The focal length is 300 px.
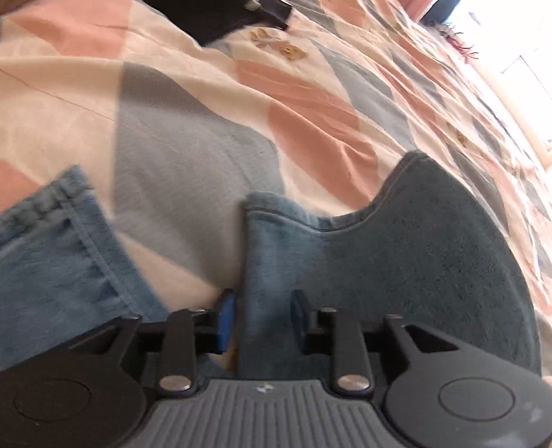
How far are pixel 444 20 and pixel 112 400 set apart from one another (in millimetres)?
2233

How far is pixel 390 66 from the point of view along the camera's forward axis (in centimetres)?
43.6

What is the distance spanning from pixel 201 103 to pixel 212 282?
4.97 inches

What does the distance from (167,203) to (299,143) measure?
0.119 meters

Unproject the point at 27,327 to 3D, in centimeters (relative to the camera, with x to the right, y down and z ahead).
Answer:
(-10.4, 4.4, 8.9)

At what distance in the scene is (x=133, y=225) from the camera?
0.137m

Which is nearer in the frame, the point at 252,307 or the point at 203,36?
the point at 252,307

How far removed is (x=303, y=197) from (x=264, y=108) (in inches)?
3.18

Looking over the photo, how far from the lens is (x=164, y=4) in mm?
235

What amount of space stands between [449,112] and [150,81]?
547mm

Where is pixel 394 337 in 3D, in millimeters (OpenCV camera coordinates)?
(35, 33, 80)

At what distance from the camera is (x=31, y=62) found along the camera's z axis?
0.131m

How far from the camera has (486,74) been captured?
161.8cm

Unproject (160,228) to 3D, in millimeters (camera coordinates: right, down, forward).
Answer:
(-58, 2, 143)

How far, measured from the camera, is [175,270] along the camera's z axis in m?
0.138

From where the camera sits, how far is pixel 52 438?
3.3 centimetres

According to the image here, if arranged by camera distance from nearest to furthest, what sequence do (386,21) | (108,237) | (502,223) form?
(108,237) → (502,223) → (386,21)

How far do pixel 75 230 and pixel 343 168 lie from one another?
0.198m

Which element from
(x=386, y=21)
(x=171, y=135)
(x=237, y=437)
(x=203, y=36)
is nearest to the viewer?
(x=237, y=437)

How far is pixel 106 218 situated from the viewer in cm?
12.9

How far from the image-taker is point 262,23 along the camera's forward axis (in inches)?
12.27

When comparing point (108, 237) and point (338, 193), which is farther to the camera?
point (338, 193)
